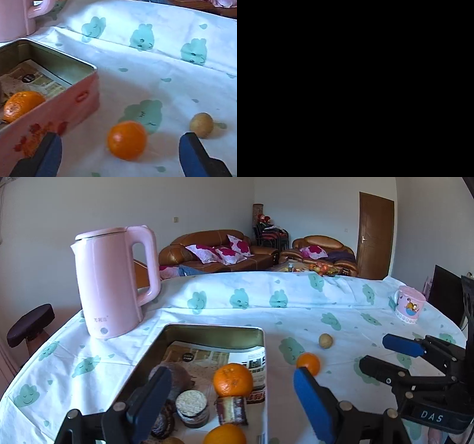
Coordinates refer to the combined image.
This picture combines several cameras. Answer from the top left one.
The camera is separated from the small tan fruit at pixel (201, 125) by 22.2 centimeters.
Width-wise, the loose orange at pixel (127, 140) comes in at 3.5 centimeters.
